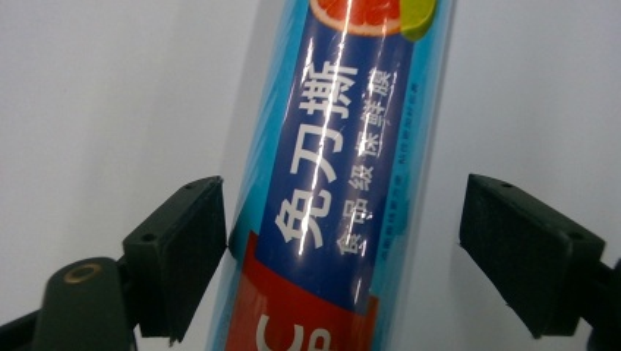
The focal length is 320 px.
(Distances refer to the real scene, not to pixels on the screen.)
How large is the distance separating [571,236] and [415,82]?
0.171ft

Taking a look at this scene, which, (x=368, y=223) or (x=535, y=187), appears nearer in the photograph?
(x=368, y=223)

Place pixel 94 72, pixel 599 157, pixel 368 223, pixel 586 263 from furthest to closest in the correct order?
pixel 94 72 → pixel 599 157 → pixel 368 223 → pixel 586 263

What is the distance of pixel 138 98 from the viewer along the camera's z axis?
159mm

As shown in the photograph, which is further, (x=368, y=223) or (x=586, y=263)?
(x=368, y=223)

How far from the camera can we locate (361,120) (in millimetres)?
86

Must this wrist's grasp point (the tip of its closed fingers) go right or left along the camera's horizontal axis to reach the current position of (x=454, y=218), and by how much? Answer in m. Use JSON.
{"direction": "right", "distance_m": 0.051}

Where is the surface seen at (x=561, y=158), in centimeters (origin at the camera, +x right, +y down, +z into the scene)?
(10.2, -0.7, 12.8)

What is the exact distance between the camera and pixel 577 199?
0.13m

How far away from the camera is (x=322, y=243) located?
0.273 ft

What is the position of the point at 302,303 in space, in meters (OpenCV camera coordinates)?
(-0.002, 0.033, 0.083)

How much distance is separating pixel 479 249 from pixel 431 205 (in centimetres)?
4.4

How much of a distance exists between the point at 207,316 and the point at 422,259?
0.10m

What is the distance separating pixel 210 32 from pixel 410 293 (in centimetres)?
15.3

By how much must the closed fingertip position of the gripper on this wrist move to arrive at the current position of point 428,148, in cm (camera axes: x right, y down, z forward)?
(4.1, -1.9, 2.2)

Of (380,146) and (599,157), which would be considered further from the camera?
(599,157)

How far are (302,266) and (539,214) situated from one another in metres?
0.06

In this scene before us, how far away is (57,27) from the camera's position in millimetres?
171

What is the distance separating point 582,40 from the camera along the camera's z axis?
0.13 metres

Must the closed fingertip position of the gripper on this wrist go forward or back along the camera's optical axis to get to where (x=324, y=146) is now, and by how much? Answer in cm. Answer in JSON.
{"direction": "back", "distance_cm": 2.8}

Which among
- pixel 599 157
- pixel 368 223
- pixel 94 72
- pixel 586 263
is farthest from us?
pixel 94 72

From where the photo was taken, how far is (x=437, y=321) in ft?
0.42

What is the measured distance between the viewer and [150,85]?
159mm

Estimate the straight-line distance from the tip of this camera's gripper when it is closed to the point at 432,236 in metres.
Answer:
0.05

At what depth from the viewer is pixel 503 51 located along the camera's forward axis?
0.14 meters

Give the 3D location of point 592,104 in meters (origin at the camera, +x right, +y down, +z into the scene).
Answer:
(0.115, -0.029, 0.128)

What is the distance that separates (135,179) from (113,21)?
0.281 feet
